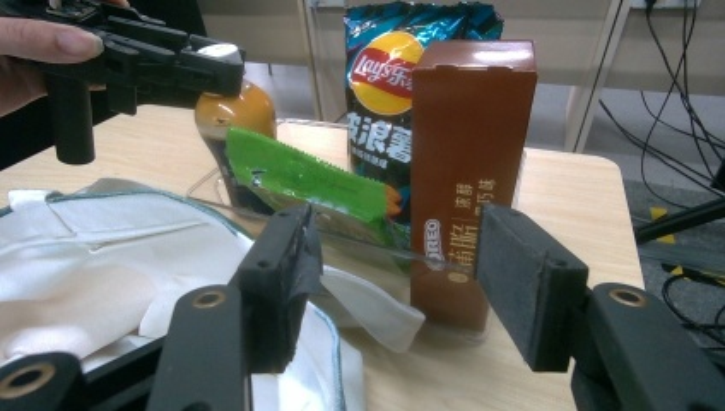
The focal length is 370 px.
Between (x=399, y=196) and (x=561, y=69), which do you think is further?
(x=561, y=69)

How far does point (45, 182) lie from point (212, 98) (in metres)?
0.404

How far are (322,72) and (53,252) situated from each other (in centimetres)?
165.7

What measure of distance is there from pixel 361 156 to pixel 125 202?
0.516ft

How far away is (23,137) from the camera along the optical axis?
116.5 cm

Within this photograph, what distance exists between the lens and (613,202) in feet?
1.246

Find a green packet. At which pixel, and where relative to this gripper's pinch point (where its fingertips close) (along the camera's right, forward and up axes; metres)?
(308,180), offset (-0.040, 0.103, 0.021)

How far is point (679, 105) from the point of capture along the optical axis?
1.794 metres

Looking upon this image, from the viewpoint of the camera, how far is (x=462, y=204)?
0.199 m

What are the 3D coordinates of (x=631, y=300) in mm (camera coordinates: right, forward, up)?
(48, 65, -17)

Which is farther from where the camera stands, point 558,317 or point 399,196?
point 399,196

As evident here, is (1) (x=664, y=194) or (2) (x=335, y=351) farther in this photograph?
(1) (x=664, y=194)

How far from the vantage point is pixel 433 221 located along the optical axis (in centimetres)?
21.1

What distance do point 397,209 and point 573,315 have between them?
21.6 centimetres

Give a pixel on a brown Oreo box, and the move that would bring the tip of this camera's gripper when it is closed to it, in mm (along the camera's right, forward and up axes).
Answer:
[471, 172], offset (45, 73, 24)

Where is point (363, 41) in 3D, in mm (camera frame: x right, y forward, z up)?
(1, 271, 120)

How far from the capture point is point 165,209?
7.32 inches

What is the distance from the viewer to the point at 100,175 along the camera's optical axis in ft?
1.652

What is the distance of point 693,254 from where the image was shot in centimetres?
113.1
